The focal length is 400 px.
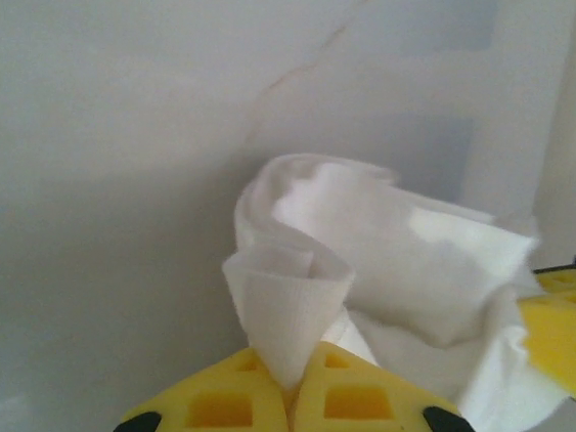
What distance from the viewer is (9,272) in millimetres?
90

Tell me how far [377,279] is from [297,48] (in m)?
0.087

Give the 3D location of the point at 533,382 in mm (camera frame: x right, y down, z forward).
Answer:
(89, 60, 145)

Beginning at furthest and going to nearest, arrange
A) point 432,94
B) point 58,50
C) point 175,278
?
point 432,94
point 175,278
point 58,50

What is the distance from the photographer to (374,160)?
204 millimetres

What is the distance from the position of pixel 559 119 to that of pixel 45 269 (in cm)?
69.9

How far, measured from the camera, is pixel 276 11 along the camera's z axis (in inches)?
5.34

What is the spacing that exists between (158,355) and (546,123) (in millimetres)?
562

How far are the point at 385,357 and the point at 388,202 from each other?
4.9 cm

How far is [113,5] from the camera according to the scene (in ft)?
0.315

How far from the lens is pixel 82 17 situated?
0.300ft

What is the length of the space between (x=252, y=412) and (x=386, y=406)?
22 millimetres

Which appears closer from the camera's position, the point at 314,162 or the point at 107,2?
the point at 107,2

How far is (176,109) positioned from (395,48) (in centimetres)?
13.1

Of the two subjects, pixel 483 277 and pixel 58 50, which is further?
pixel 483 277

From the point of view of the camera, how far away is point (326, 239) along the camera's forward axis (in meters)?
0.128

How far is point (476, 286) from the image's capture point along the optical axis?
13.2 centimetres

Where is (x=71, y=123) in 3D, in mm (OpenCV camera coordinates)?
(-51, -22, 94)

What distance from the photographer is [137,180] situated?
0.109 metres

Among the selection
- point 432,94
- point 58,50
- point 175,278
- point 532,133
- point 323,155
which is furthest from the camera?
point 532,133

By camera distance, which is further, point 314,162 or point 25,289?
point 314,162

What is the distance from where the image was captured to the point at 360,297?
0.135m

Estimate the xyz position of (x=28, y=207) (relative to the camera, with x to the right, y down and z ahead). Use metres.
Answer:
(-0.059, -0.002, 0.090)
